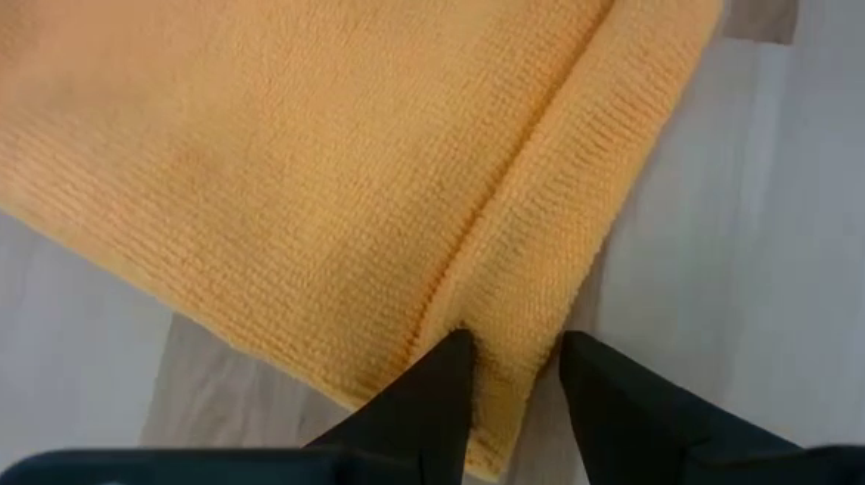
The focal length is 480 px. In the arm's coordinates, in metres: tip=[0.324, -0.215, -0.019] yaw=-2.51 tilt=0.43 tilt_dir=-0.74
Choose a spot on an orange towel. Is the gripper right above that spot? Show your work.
Orange towel: pixel (512, 319)
Where the gripper would land: (513, 353)
Offset right in the picture ≈ 0.001 m
Offset up in the picture ≈ 0.008 m
Picture right, in the arm's axes = (cos(yaw), sin(yaw)) = (cos(-2.51), sin(-2.51)) = (-0.807, -0.590)
Picture up, in the arm's axes = (-sin(yaw), cos(yaw)) = (0.590, -0.807)
Move = offset right × picture right + offset up × picture up = 0.001 × (-0.807, -0.590) + 0.008 × (0.590, -0.807) = (0.004, -0.007) m
Target = tip + move = (0.324, -0.215) + (0.004, -0.007) = (0.328, -0.222) m
Length of the move = √(0.004² + (-0.007)²) = 0.008 m
Lined up (within 0.02 m)? 0.008 < 0.02, so yes
